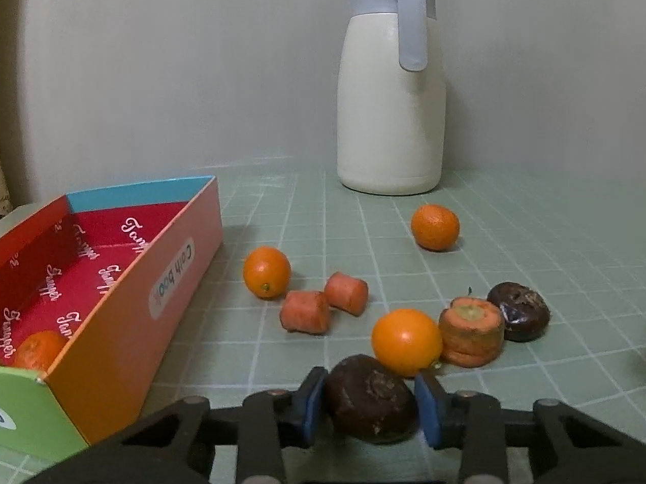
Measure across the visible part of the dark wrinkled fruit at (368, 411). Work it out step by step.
Real span ~ 2.9 cm
Endpoints: (358, 439), (385, 366)
Span in pixels = sqrt((385 - 358)**2 + (439 - 366)**2) = 78 px
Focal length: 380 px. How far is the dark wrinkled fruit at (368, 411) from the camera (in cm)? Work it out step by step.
Depth = focal length * real span / span in pixels = 380 * 2.9 / 78 = 14.1 cm
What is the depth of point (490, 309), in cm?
18.9
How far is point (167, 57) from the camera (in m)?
0.427
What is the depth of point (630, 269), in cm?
28.6
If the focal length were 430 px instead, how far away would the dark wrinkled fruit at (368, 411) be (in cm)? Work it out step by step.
Depth = focal length * real span / span in pixels = 430 * 2.9 / 78 = 16.0 cm
